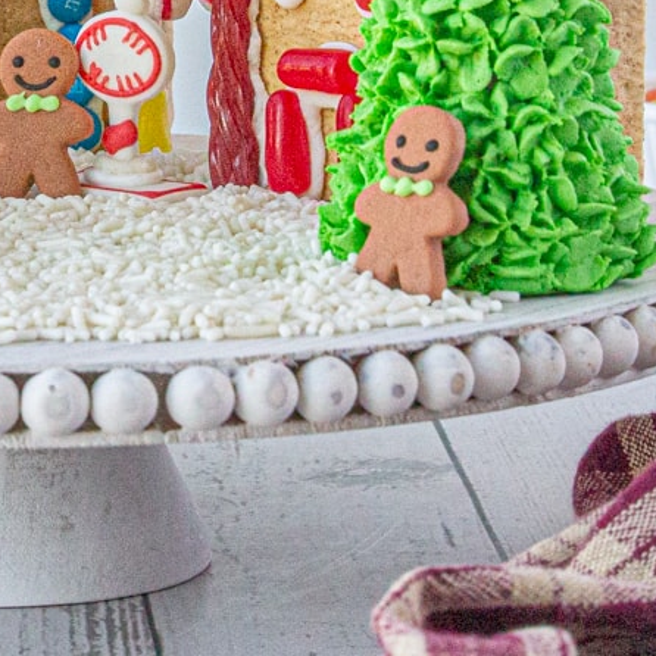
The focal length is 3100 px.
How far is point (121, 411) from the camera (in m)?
0.63
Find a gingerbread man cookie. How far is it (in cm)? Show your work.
Position in the image: (414, 202)
Edges: (400, 287), (430, 106)
Size in the image = √((430 − 400)² + (287 − 106)²) = 183 px
Real size ≈ 4.1 cm
Distance = focal length × real size / size in the image = 3100 × 4.1 / 183 = 69.5 cm
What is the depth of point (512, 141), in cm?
68.4
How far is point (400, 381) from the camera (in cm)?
64.2
